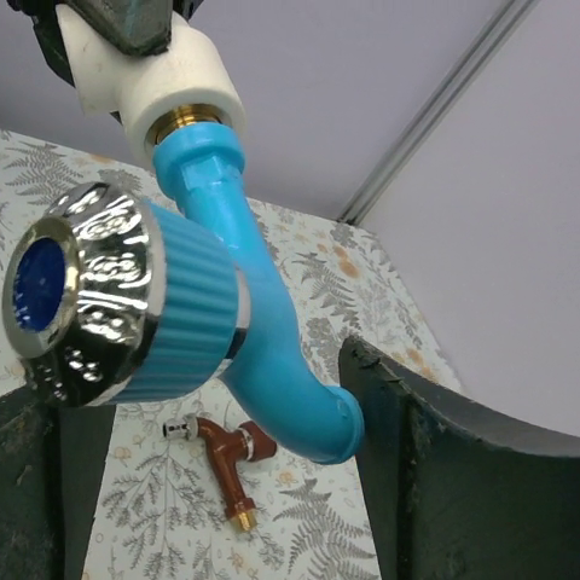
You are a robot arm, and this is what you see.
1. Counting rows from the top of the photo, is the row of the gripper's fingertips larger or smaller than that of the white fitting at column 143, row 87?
larger
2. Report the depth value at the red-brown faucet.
43.2 centimeters
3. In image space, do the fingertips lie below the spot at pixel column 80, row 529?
no
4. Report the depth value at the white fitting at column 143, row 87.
13.6 centimeters
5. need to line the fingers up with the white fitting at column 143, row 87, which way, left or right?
left
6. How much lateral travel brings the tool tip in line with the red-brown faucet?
1.3 centimeters to the right
